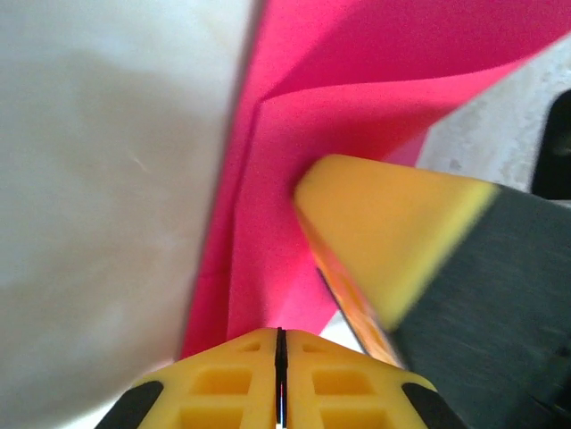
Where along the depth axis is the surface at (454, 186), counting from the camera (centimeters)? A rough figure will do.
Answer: Estimated at 7 centimeters.
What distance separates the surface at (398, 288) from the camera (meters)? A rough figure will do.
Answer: The depth is 0.06 meters.
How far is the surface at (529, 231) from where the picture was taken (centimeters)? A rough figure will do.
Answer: Roughly 7 centimeters.
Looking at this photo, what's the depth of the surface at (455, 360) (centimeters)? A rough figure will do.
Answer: That's 7 centimeters.
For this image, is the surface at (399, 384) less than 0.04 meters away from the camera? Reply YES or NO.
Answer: NO
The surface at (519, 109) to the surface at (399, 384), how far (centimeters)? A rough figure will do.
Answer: It's about 20 centimeters.
